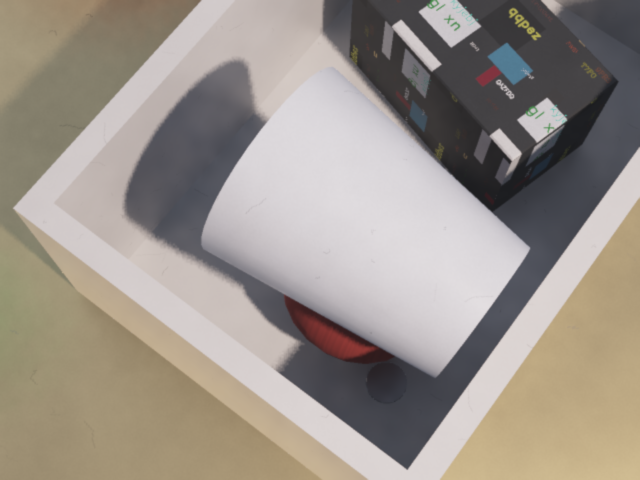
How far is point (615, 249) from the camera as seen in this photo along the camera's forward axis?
553mm

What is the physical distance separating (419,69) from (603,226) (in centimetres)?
13.0

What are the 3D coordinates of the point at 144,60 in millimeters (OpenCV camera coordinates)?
(-97, -99, 588)

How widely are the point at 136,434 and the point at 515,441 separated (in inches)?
7.31

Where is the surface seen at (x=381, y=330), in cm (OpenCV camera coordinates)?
(2.3, 3.4, 40.2)

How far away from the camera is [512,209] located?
55.7 cm

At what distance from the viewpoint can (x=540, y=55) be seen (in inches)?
19.80

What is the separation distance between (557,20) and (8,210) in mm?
296

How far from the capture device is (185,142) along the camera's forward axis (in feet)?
1.69

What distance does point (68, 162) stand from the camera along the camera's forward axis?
439mm

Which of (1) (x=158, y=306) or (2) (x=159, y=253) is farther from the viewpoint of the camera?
(2) (x=159, y=253)

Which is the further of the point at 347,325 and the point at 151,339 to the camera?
the point at 151,339

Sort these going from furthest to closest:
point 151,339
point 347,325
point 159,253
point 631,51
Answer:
point 631,51, point 159,253, point 151,339, point 347,325

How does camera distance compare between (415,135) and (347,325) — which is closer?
(347,325)

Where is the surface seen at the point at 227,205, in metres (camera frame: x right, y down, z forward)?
(-0.034, -0.013, 0.395)

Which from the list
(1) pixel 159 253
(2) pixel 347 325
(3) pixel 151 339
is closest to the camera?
(2) pixel 347 325

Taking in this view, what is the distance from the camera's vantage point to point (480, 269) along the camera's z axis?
0.39 meters

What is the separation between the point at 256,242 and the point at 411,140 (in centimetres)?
7.4

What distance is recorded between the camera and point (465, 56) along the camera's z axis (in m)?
0.50

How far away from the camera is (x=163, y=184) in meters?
0.53

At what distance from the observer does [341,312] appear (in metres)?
0.41

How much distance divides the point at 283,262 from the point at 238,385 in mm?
58

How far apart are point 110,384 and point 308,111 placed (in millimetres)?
207
